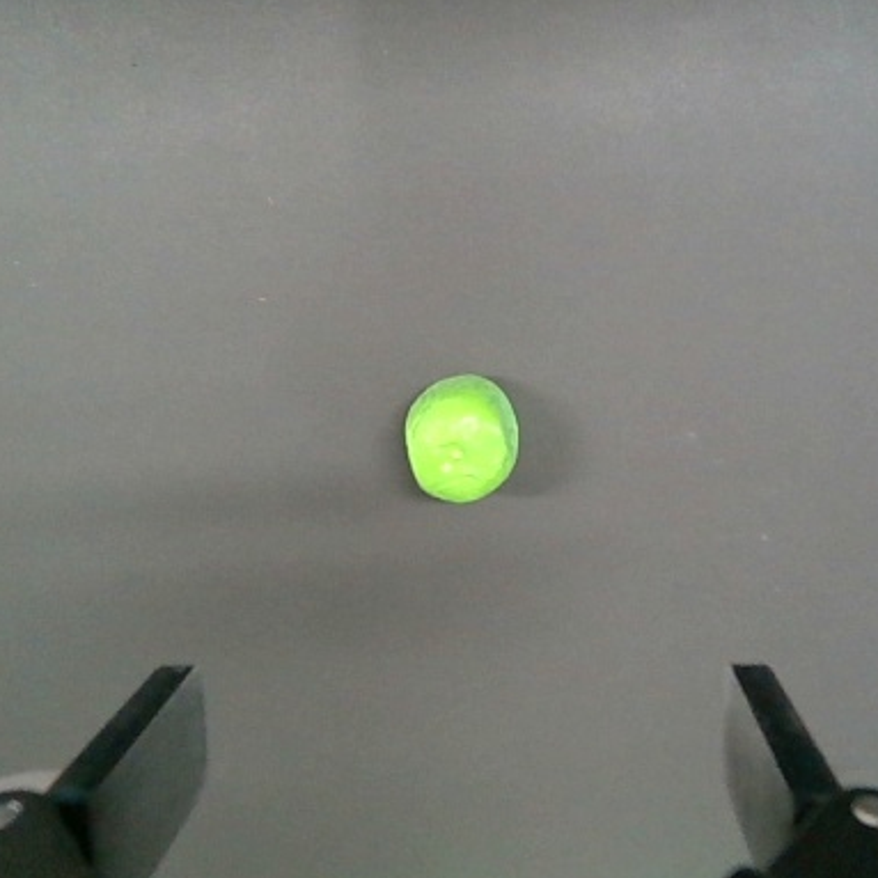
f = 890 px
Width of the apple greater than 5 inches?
Nope

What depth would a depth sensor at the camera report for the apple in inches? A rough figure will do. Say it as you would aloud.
Twenty inches

